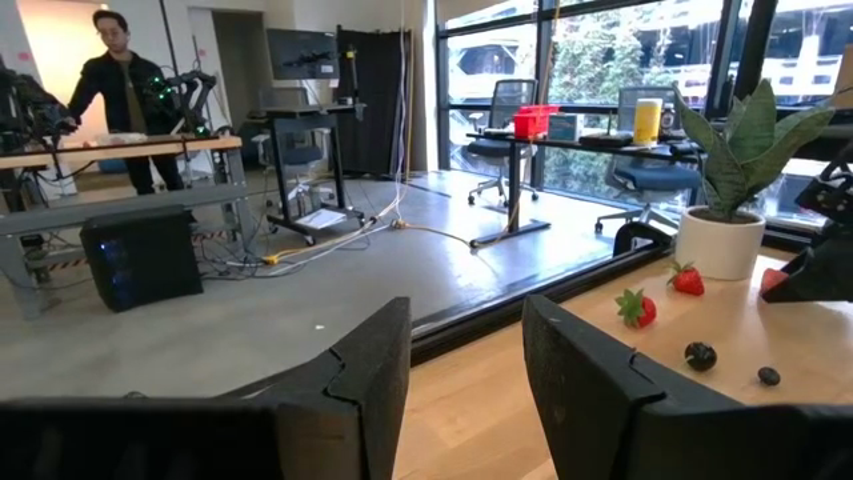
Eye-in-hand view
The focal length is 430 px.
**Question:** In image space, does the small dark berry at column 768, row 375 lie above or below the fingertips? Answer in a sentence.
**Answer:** The small dark berry at column 768, row 375 appears below the fingertips in the shot.

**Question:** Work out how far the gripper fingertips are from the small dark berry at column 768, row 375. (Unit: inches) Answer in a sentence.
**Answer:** The distance separating the small dark berry at column 768, row 375 from the fingertips is 15.3 in.

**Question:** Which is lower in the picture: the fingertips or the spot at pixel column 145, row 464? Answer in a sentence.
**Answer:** In the picture, the spot at pixel column 145, row 464 appears lower than the fingertips.

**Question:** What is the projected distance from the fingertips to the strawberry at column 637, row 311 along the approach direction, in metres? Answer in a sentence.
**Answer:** The approach-axis offset between the TCP and the strawberry at column 637, row 311 is 0.302 m.

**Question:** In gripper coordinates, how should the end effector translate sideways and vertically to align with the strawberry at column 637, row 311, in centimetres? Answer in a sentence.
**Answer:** The alignment correction needed for the strawberry at column 637, row 311 in the gripper frame is 20.5 cm to the right and 16.4 cm down.

